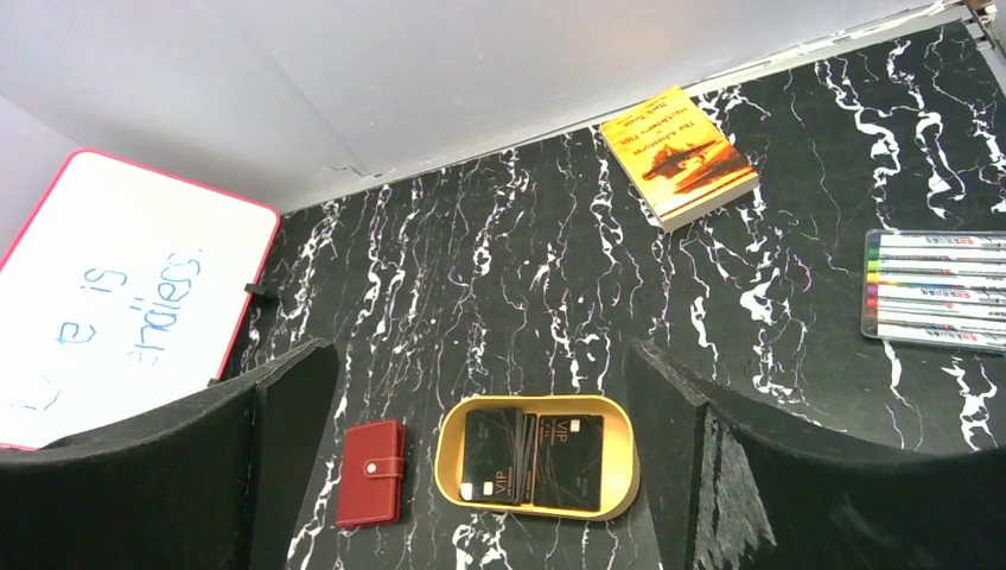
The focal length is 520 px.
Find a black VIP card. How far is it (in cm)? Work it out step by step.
Location: (571, 434)
Edge pixels: (565, 507), (570, 416)
Apparent size = sqrt((570 - 565)^2 + (507 - 416)^2) = 91 px
True size: about 8.2 cm
Distance from the camera = focal length * true size / apparent size = 520 * 8.2 / 91 = 46.9 cm
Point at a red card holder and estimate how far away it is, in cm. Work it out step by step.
Location: (375, 439)
Edge pixels: (367, 524), (374, 422)
Apparent size = sqrt((374 - 367)^2 + (524 - 422)^2) = 102 px
True size: about 10.4 cm
Distance from the camera = focal length * true size / apparent size = 520 * 10.4 / 102 = 53.0 cm
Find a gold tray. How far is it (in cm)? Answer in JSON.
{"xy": [619, 460], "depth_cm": 45.9}
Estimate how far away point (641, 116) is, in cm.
62.0
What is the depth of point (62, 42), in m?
0.660
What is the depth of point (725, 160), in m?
0.542
